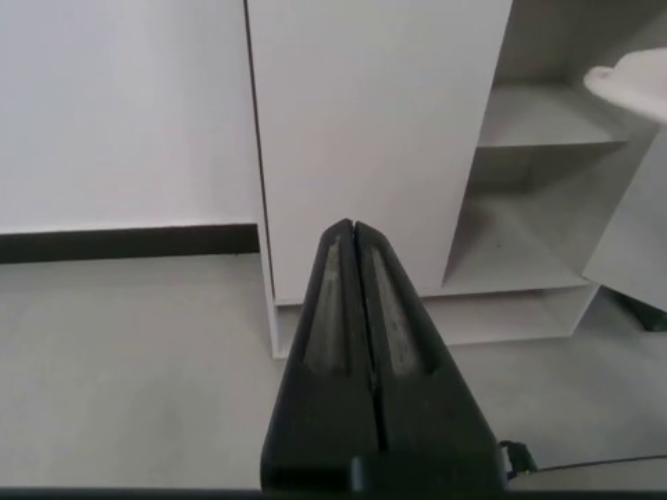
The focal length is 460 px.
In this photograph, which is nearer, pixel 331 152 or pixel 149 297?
pixel 331 152

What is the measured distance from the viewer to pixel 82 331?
67.0 cm

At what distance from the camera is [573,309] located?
65.3cm

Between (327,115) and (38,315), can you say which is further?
(38,315)

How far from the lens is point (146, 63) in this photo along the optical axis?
0.599 meters

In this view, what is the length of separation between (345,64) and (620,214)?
14.76 inches

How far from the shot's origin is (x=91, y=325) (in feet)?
2.221

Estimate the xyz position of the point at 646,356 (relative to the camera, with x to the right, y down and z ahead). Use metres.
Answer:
(0.458, 0.156, 0.673)

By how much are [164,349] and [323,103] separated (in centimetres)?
43.5

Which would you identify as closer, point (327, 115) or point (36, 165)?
point (327, 115)

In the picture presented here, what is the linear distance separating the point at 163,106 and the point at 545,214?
58.5cm

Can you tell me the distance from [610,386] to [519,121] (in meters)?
0.390

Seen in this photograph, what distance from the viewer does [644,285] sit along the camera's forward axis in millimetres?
569

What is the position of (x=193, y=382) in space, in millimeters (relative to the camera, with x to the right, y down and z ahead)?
(-192, 183, 615)

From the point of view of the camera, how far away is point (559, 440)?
0.572 metres

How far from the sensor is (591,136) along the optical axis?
19.83 inches

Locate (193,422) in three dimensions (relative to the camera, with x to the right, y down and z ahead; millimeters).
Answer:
(-179, 222, 571)

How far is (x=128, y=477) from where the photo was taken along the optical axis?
0.517 meters

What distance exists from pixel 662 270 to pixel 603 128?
0.184 meters

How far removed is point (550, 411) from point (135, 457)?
531mm

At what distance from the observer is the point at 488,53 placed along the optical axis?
399 millimetres
